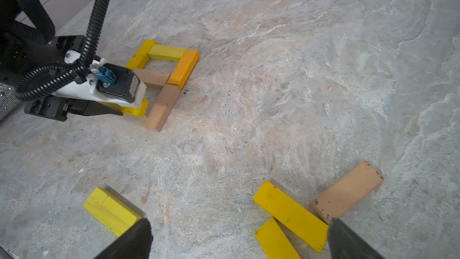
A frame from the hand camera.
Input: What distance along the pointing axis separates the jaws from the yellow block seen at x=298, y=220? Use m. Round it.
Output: About 0.08 m, forward only.
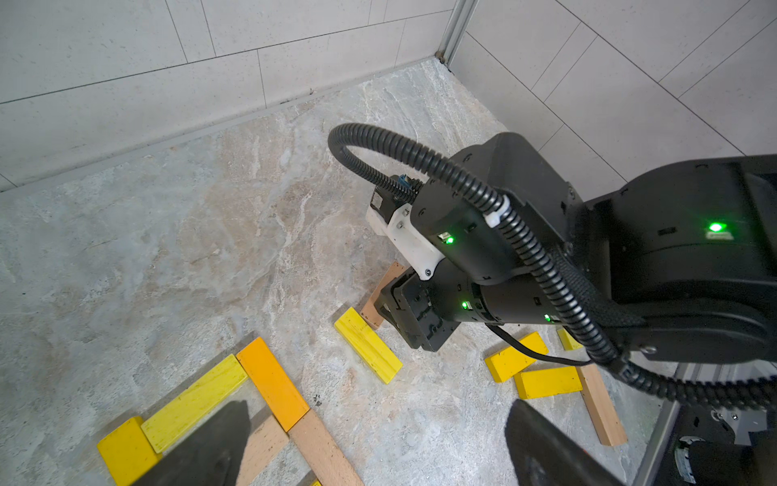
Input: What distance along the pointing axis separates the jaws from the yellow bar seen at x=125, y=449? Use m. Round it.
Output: About 0.08 m, forward only.
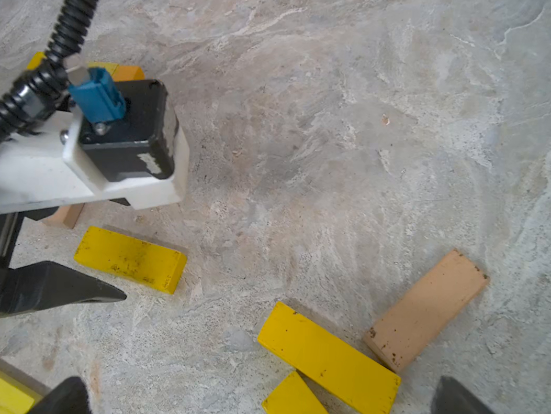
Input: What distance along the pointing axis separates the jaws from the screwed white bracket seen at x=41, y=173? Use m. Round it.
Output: About 0.07 m, forward only.
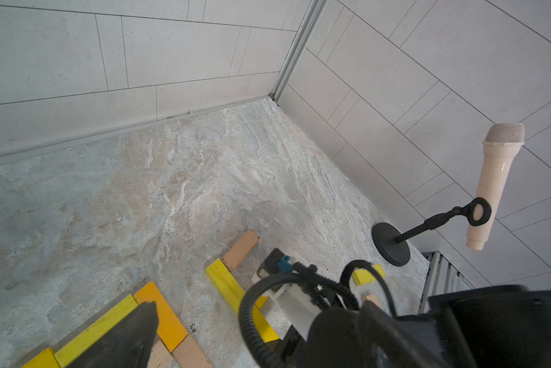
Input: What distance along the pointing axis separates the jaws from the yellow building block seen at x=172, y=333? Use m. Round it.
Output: About 0.11 m, forward only.
